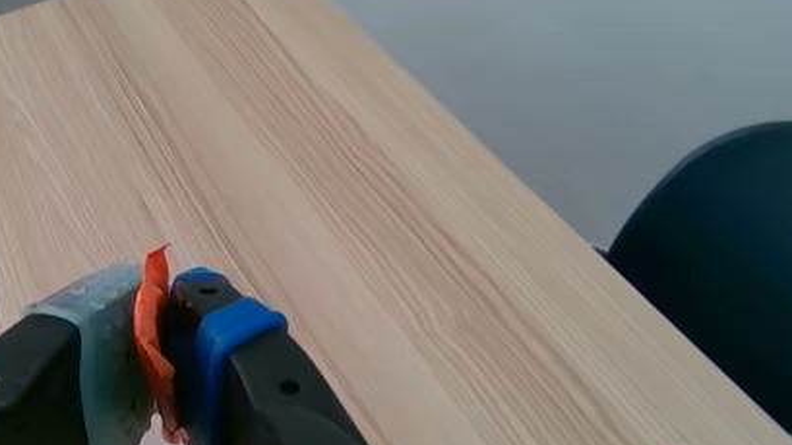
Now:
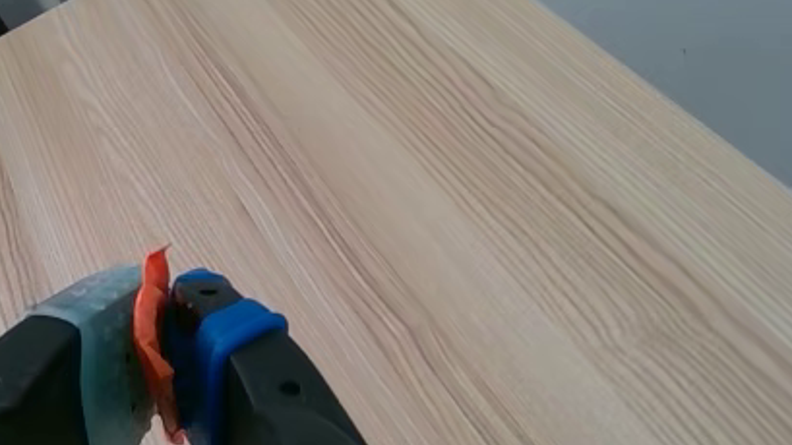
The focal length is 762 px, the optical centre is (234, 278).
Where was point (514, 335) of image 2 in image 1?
[356, 321]
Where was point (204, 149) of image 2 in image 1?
[114, 153]
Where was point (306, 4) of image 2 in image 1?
[216, 47]
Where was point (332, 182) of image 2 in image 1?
[221, 191]
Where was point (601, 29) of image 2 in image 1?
[465, 117]
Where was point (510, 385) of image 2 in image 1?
[349, 359]
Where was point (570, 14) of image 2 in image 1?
[441, 100]
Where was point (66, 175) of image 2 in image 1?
out of view
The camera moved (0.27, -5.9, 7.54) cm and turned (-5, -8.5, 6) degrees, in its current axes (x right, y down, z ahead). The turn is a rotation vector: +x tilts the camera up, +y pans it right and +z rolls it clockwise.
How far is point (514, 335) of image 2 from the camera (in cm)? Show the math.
Match in image 1: (356, 321)
Lens distortion: small
With the camera's turn undone = (356, 321) rotated by (5, 8.5, -6) degrees = (476, 235)
Parallax in y = 235 - 335 = -100 px
Pixels from centre = 235 - 278 = -43 px
Depth = (focal length · move down - pixels from centre · move ahead) / parallax = (762 · (-5.9) - (-43) · 7.54) / (-100) = (-4495.8 - (-324.22)) / (-100) = -4171.58 / (-100) = 41.7 cm
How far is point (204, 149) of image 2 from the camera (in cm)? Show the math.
Match in image 1: (114, 153)
Lens distortion: small
With the camera's turn undone = (114, 153) rotated by (5, 8.5, -6) degrees = (211, 93)
Parallax in y = 93 - 149 = -56 px
Pixels from centre = 93 - 278 = -185 px
Depth = (focal length · move down - pixels from centre · move ahead) / parallax = (762 · (-5.9) - (-185) · 7.54) / (-56) = (-4495.8 - (-1394.9)) / (-56) = -3100.9 / (-56) = 55.4 cm
